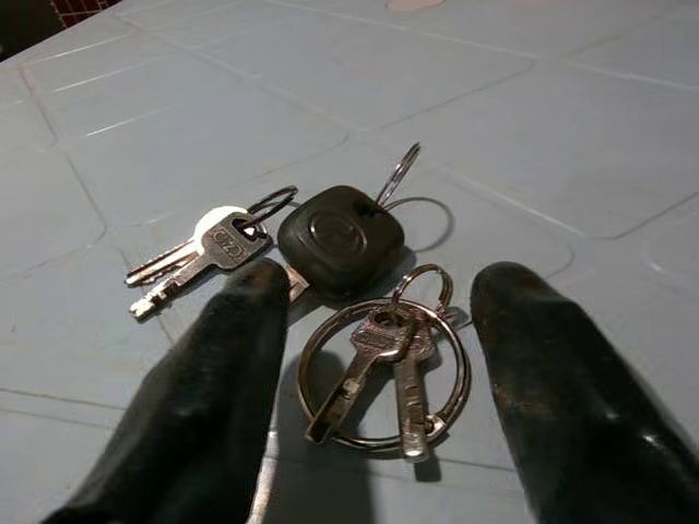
Where along the depth axis is the black square fob @ [340, 237], counting from the camera?
5.0 in
Tell me if point [321, 69] is farther away than point [375, 365]. Return a boolean.
True
Depth-wise, which is further back, point [151, 111] or point [414, 278]?
Point [151, 111]
which is nearer, point [605, 298] or point [556, 61]
Point [605, 298]
Checking: how far is point [605, 298] from the black square fob @ [340, 237]?
2.8 in
distance from point [321, 69] to point [414, 278]?
7.4 in
